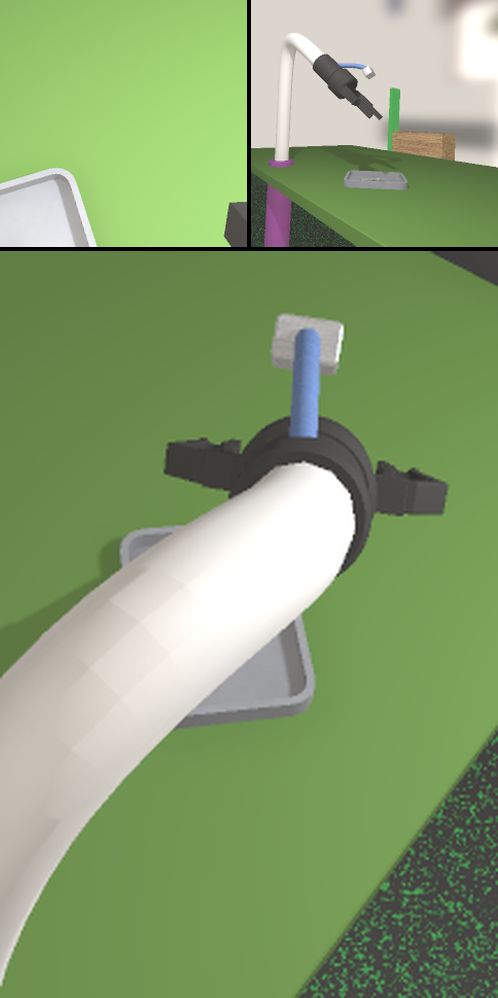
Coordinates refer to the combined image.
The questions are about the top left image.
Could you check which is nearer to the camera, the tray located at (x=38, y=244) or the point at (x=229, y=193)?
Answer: the tray located at (x=38, y=244)
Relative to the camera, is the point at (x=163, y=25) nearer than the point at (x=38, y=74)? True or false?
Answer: false
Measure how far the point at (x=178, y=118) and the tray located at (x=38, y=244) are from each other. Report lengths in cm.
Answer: roughly 21.0 cm
